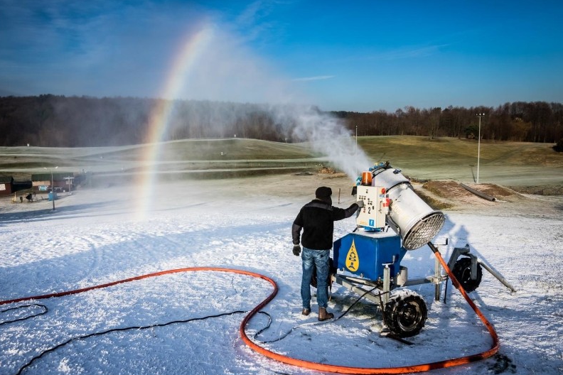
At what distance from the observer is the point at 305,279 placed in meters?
6.64

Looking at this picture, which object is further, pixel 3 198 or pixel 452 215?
pixel 3 198

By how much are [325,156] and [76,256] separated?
8.77 meters

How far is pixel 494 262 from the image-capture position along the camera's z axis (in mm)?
10357

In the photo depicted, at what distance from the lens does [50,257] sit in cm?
1072

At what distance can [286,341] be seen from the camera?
575 cm

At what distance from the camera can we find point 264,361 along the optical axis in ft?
16.8

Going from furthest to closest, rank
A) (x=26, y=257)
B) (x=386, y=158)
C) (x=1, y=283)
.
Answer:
(x=386, y=158) > (x=26, y=257) > (x=1, y=283)

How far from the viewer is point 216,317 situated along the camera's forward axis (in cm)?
662

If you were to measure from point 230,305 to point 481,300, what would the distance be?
501 centimetres

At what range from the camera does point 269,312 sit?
685 centimetres

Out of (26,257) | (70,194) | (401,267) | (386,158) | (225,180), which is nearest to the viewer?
(401,267)

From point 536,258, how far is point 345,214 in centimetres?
748

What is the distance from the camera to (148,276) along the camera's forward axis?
8944 millimetres

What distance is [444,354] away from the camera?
540 centimetres

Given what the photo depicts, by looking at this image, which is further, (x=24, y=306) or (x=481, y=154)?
(x=481, y=154)

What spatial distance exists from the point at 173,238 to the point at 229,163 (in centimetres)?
5775

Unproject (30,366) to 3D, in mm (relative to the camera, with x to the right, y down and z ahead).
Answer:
(-3399, 2428, 5002)

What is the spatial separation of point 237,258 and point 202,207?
1444cm

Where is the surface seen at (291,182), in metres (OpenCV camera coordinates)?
(1.02, -0.49, 40.05)

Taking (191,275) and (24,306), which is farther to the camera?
(191,275)

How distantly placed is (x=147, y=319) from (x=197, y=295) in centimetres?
134

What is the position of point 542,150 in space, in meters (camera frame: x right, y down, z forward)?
(47.54, -6.66, 68.81)
